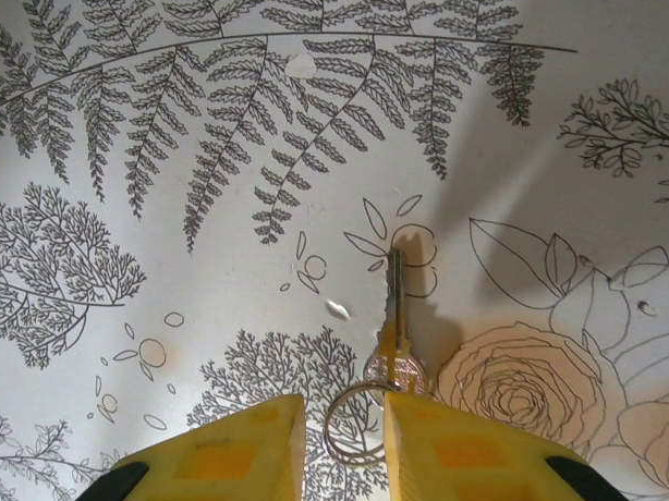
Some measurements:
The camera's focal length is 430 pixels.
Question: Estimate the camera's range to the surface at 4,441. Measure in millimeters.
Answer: ~148 millimeters

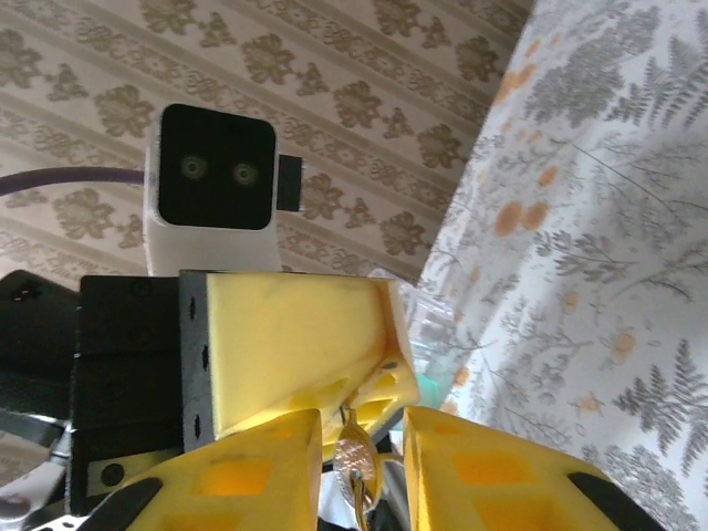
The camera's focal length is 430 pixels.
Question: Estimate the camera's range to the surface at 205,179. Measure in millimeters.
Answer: ~151 millimeters

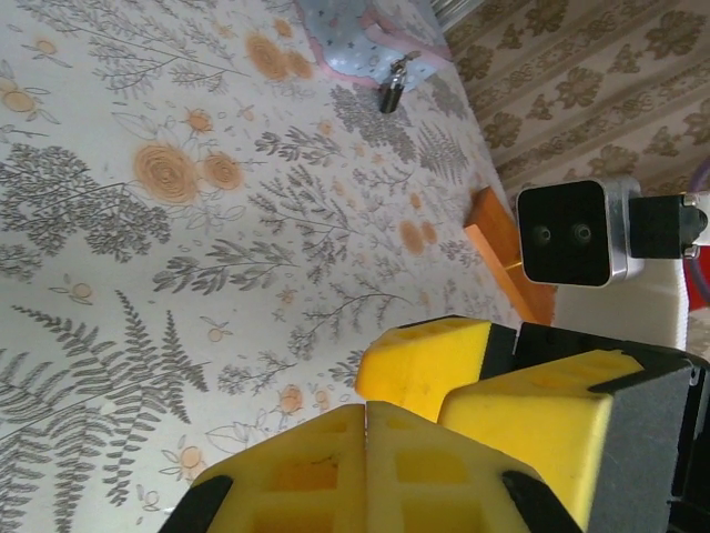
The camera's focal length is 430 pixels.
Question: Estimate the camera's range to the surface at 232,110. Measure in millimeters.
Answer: ~326 millimeters

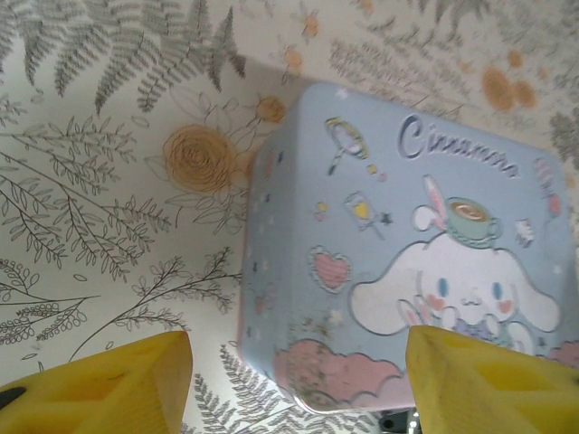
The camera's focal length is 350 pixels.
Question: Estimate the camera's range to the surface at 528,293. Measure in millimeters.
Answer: ~175 millimeters

